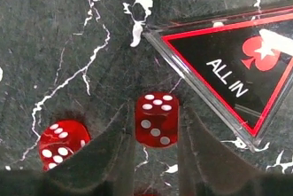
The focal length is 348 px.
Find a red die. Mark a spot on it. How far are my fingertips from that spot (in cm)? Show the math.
Where the fingertips would meet: at (158, 113), depth ≈ 14.9 cm
Red die: at (156, 119), depth ≈ 14.2 cm
Forward = object depth - fingertip depth = 14.2 - 14.9 = -0.7 cm
Right of the fingertips ≈ -0.1 cm
Down from the fingertips ≈ 0.2 cm
Total distance = √(forward² + right² + down²) = √((-0.7)² + (-0.1)² + 0.2²) = 0.7 cm
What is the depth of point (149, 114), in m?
0.142
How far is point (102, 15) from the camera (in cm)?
13.8
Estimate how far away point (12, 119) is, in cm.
16.6
